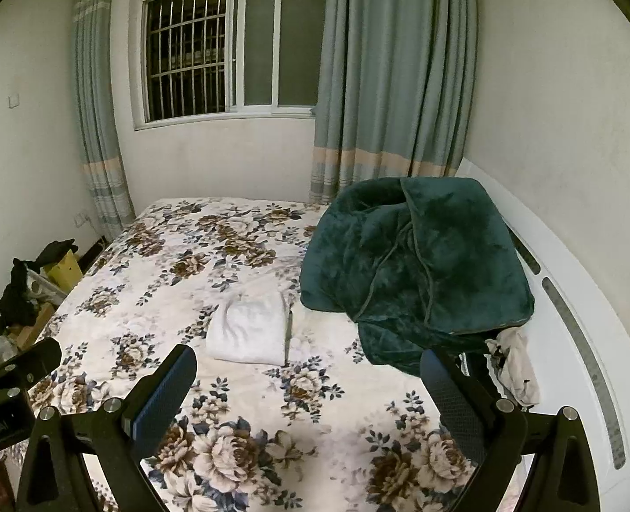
pixel x=211, y=216 depth (from camera) = 1620mm
3D distance between pixel x=342, y=349 and pixel x=95, y=149 = 2426mm
measured distance pixel x=416, y=223 to pixel x=351, y=102 = 767mm
3D dist pixel x=211, y=216 to pixel x=227, y=370 = 1084mm
pixel x=351, y=102 camera range = 1240mm
distance from camera to pixel x=416, y=223 = 914mm
depth of pixel x=227, y=370 = 818mm
